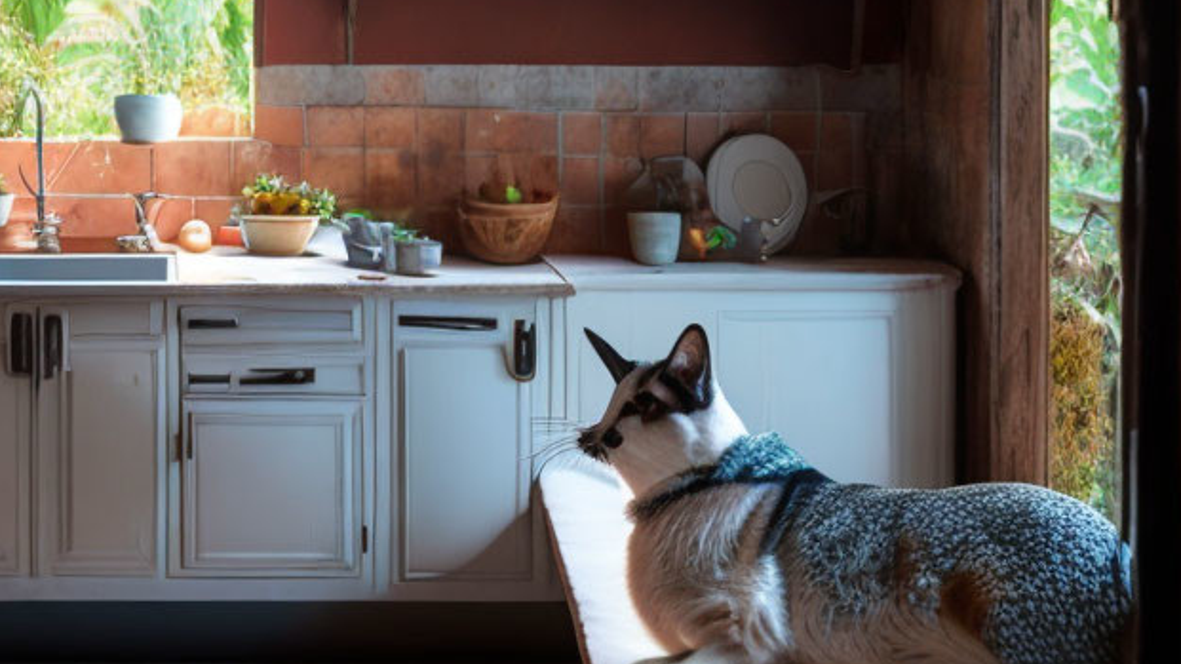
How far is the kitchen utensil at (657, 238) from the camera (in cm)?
496.9
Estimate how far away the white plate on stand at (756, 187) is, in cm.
536.7
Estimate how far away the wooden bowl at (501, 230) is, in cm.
505.5
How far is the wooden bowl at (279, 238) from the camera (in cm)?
511.3
